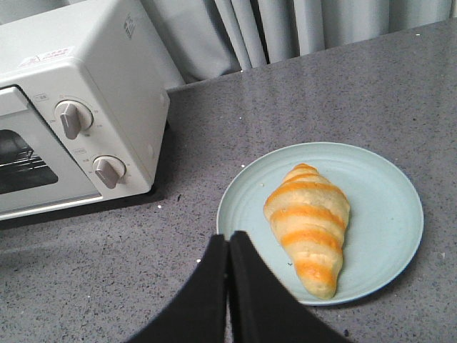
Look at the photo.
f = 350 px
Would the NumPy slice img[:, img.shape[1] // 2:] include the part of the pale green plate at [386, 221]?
yes

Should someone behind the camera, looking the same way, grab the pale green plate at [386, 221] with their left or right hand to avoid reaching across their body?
right

